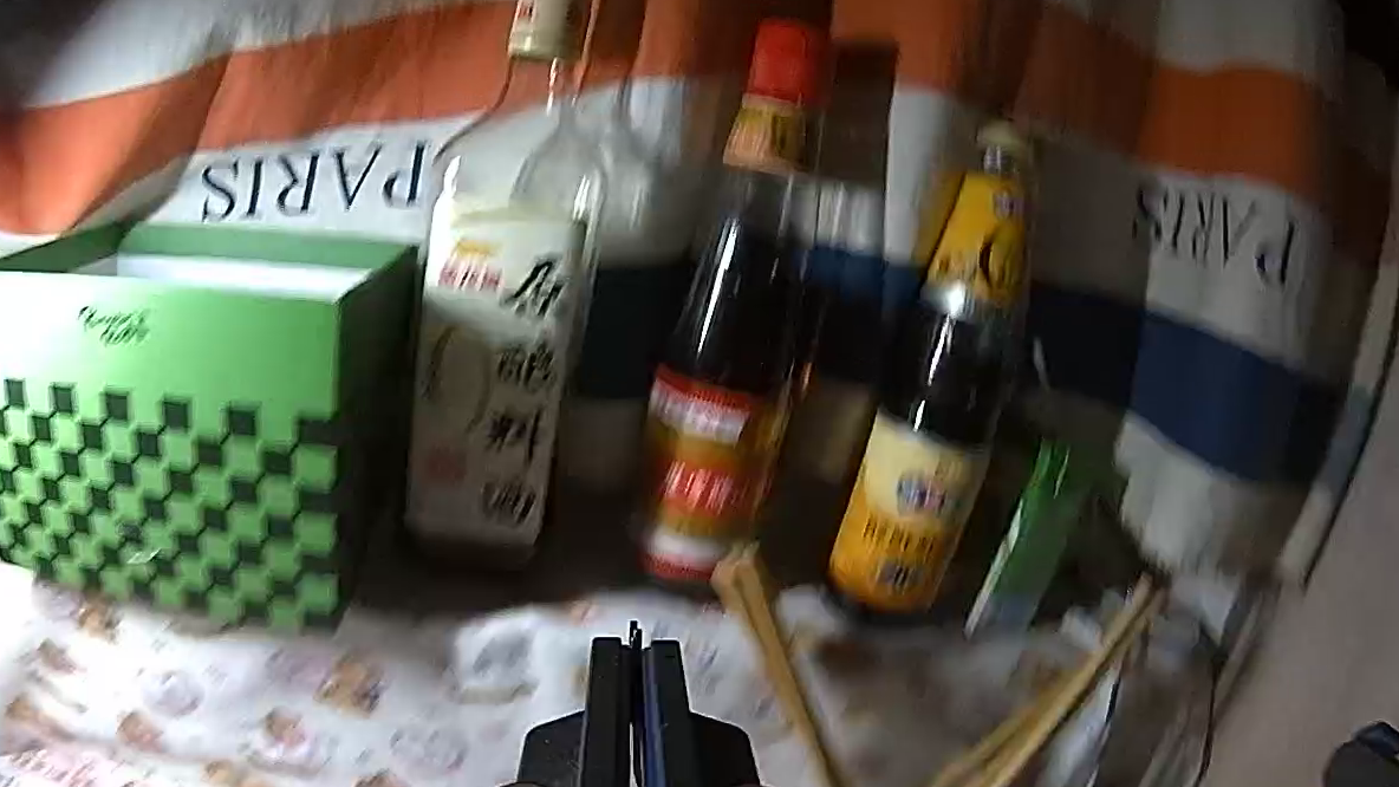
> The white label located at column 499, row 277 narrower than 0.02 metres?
No
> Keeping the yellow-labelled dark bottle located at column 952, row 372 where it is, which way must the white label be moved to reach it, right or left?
right
